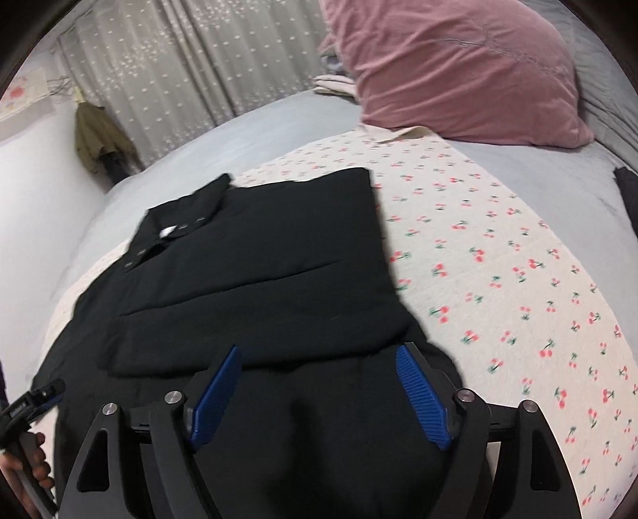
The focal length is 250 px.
1. Work out how much farther point (240, 138) lies from the camera than point (495, 137) does. I need it in inches. Answer in a sentence.
From the viewpoint, point (240, 138) is farther than point (495, 137) by approximately 15.2 inches.
2. whether point (188, 127) is farther from the viewer than point (321, 383)
yes
3. I want to know how far point (202, 310) is from the camera. I need it in inches. Answer in a sentence.
Point (202, 310) sits 8.0 inches from the camera.
4. Depth of point (316, 386) from the viewer? I need it in inches. Answer in a sentence.
Point (316, 386) has a depth from the camera of 6.0 inches.
